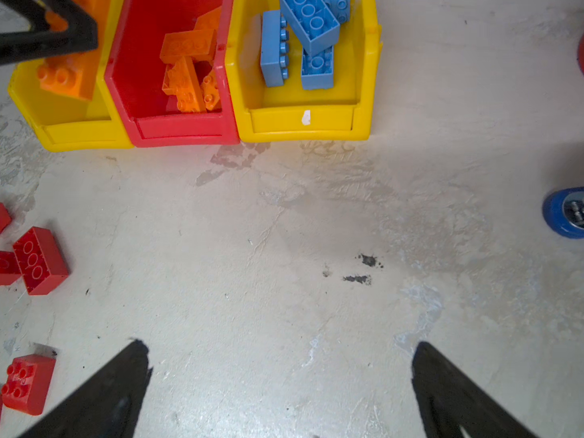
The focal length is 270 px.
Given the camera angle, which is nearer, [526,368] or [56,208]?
[526,368]

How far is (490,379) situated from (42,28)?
372 mm

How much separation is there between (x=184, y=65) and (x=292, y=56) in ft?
0.381

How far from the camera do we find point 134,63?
0.260m

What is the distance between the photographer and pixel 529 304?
21.8cm

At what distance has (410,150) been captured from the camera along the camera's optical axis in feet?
0.846

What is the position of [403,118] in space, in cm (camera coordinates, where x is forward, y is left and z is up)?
(26.6, -10.7, 9.2)

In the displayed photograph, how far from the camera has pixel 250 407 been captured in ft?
0.770

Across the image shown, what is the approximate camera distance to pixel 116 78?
0.792ft

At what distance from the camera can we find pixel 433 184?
0.248 m

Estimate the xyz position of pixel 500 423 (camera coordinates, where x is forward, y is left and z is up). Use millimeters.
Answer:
(66, -48, -44)

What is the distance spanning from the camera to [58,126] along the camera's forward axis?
284 millimetres

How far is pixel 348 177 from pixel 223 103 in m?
0.132

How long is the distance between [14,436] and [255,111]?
385 mm

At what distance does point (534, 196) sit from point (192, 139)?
0.307 m

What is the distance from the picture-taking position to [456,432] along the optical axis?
8.3 cm

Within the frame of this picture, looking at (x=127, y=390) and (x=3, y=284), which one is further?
(x=3, y=284)

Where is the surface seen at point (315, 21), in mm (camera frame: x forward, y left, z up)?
(251, -21, 174)

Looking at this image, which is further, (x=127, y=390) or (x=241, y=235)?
(x=241, y=235)

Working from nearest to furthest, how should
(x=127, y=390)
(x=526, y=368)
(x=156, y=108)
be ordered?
(x=127, y=390)
(x=526, y=368)
(x=156, y=108)

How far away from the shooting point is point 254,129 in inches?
9.74

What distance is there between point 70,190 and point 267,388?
0.313 metres

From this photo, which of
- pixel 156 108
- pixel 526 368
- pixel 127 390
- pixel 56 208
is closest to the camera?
pixel 127 390
